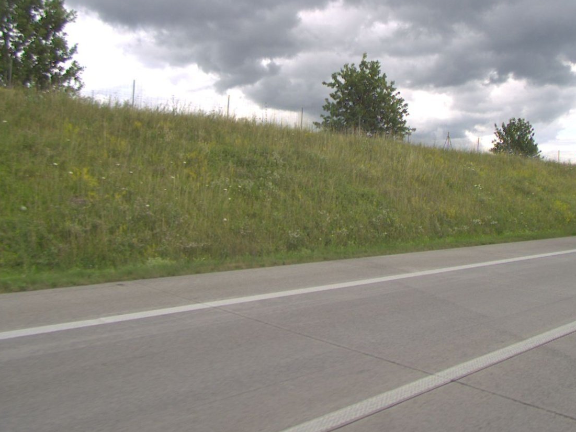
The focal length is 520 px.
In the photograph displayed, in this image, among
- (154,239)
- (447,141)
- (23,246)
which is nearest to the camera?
(23,246)

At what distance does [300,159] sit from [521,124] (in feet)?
140

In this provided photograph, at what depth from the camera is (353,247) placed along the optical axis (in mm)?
15871

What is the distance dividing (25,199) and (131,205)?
104 inches

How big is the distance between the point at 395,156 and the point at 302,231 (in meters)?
14.1

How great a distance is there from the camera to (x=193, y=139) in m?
22.0

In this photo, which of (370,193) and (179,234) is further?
(370,193)

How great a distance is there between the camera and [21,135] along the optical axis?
657 inches

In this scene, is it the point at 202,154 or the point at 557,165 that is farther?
the point at 557,165

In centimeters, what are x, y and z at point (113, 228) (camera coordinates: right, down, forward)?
(-461, 32, 1396)

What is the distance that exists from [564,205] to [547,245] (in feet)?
61.8

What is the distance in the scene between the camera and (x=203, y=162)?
64.9 ft

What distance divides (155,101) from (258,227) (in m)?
9.68

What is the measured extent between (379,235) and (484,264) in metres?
7.81

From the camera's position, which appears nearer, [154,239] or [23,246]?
[23,246]

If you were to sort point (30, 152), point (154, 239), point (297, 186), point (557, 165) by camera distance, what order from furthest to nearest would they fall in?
point (557, 165), point (297, 186), point (30, 152), point (154, 239)

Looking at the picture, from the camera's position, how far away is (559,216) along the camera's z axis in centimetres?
3043

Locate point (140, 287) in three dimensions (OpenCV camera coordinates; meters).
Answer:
(-2.43, 1.13, 8.70)

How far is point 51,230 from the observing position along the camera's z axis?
12806 mm

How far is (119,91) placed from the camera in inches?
864

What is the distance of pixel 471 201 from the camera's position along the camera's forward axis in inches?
1044

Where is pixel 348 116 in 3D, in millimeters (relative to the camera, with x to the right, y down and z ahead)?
(4539, -7140, 38411)

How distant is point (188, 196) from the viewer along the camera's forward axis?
16744 millimetres
